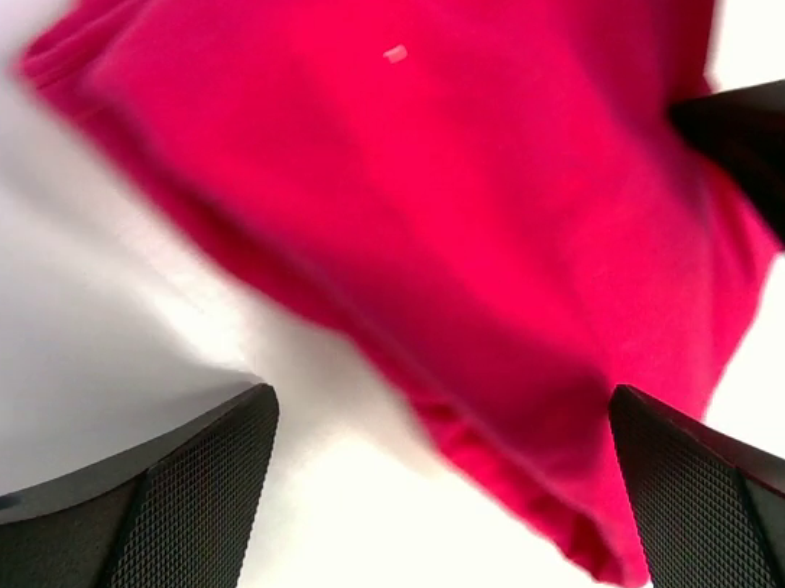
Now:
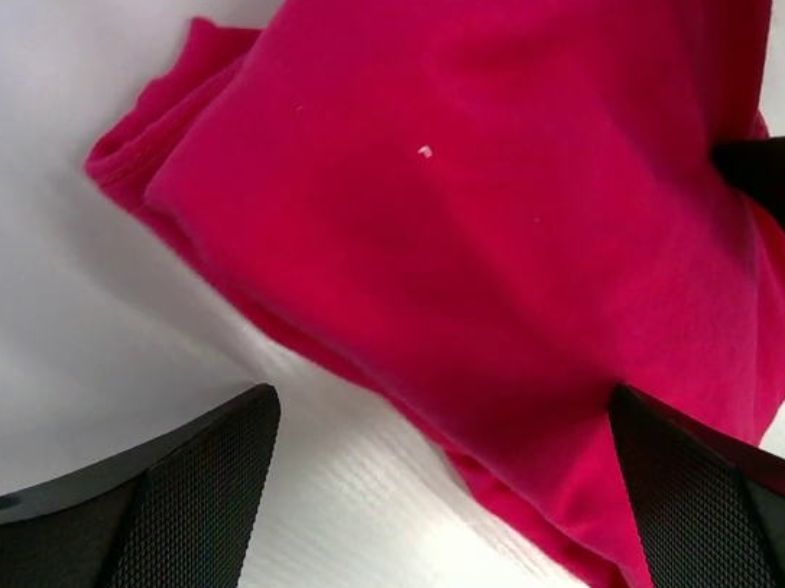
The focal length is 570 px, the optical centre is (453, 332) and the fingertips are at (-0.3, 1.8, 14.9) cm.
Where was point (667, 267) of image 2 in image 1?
[627, 212]
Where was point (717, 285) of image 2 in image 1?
[674, 233]
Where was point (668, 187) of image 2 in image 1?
[627, 132]
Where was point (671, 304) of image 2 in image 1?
[633, 246]
